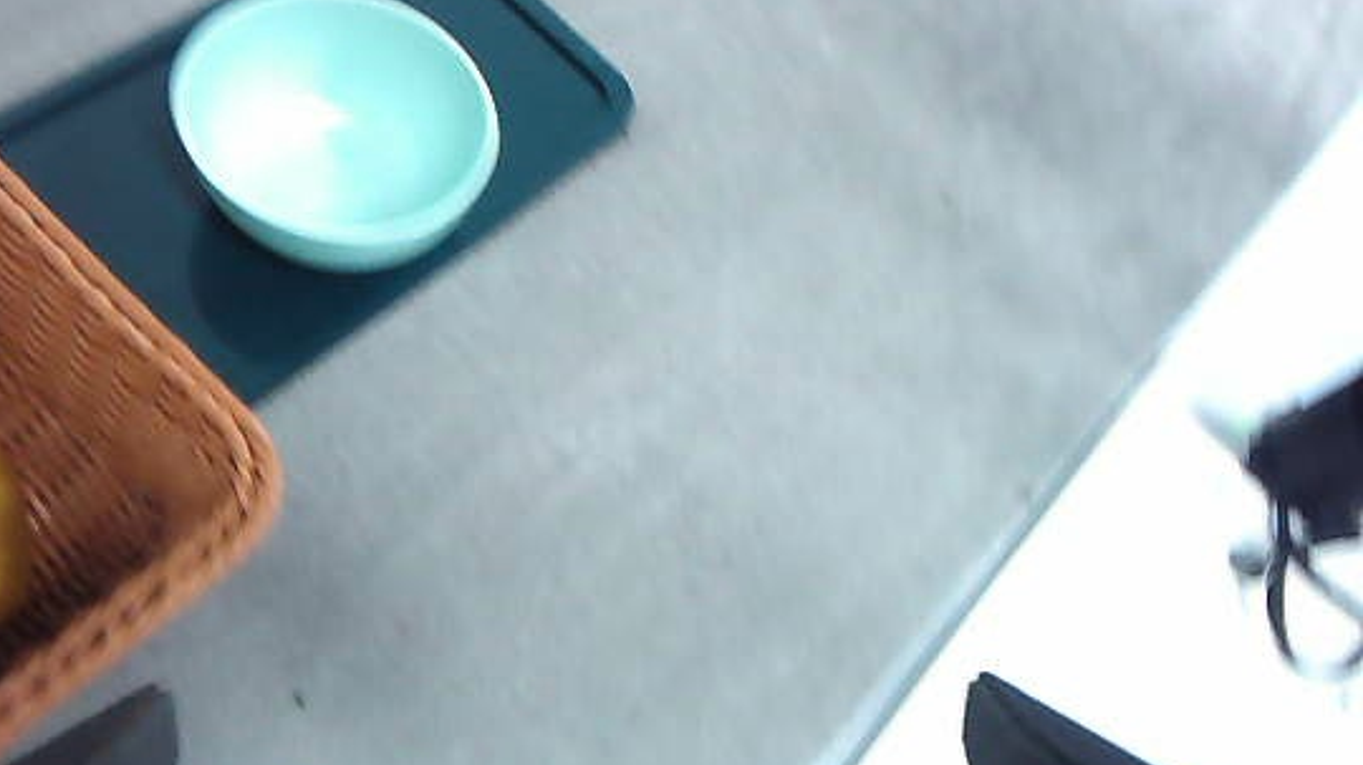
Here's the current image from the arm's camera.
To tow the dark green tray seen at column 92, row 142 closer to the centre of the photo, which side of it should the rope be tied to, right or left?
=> right
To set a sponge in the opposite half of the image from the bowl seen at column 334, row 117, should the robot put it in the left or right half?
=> right
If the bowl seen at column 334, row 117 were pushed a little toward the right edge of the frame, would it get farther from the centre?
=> no
